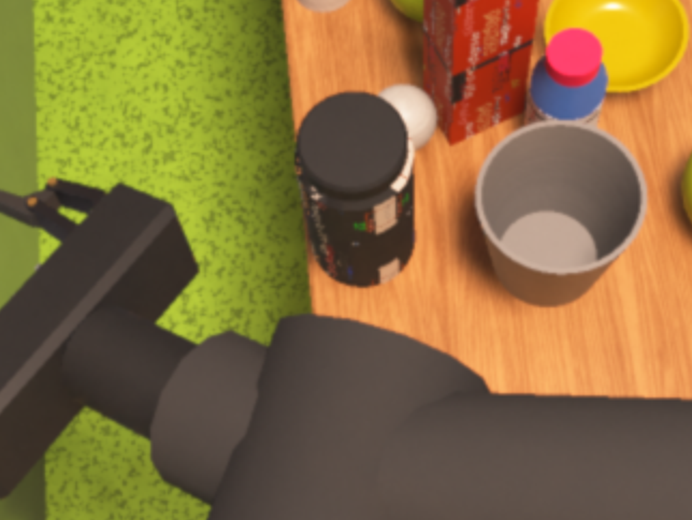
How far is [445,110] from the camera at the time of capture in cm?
83.6

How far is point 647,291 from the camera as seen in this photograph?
0.826 meters

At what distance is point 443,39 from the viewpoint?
2.519 ft

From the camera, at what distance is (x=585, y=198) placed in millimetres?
818

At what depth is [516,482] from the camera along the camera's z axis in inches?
18.46

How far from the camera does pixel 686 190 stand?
0.803 m

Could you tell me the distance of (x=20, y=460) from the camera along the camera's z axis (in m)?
0.579

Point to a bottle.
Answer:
(568, 80)

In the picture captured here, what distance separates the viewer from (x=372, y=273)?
0.811 m
